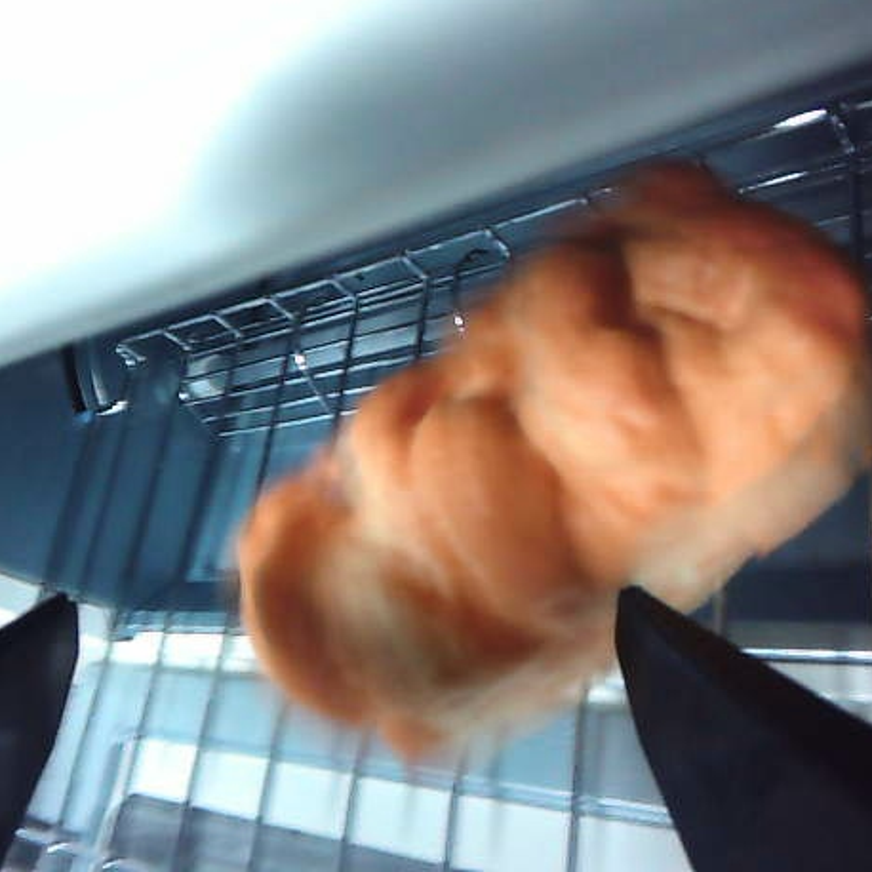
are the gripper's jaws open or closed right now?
the jaws are open, with a wide gap between them.
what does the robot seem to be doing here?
it looks like it's handling a piece of bread at a wire rack, either picking it up or putting it down.
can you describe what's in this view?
a blurry, golden-brown piece of bread with a twisted look fills much of the view, in front of a wire rack or basket. two dark gripper tips show at the lower left and right, and a smooth pale surface covers the top. the background is mostly bluish grey and white.
where's the bread near <579, 475> from the tool tip, lateral vertical and depth
Measure in centimeters. No need to be exact. Positive means right and down and forward.
(+3, -2, +1)
